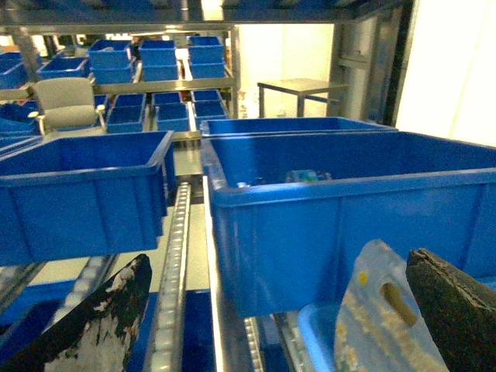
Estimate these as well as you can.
**What depth would a depth sensor at the camera report for the large blue bin located at (408, 190), in inches? Digits only.**
14

**Looking at the image, does the large blue bin located at (408, 190) sit to the right of the end effector?**
Yes.

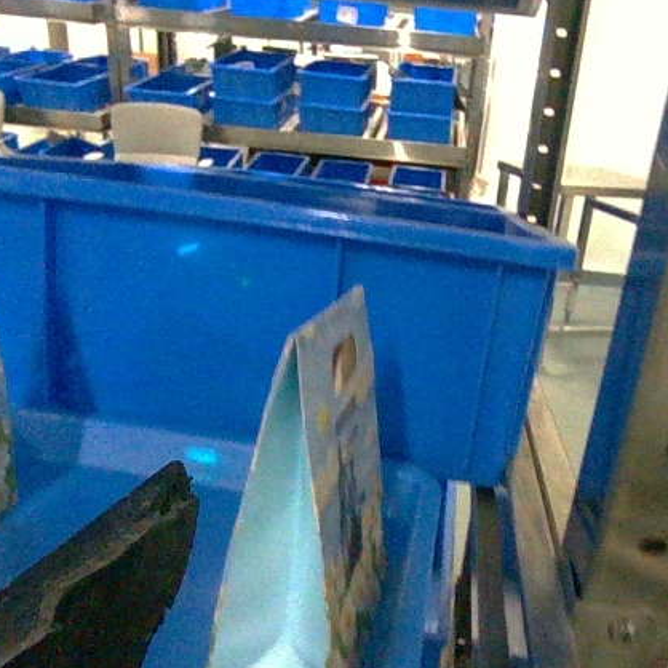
**What depth would a depth sensor at the camera report for the shallow blue plastic tray located at (446, 245), in inches? Digits only.**
15

**Looking at the image, does the flower gift bag located at (304, 564) sit to the right of the end effector?**
No.

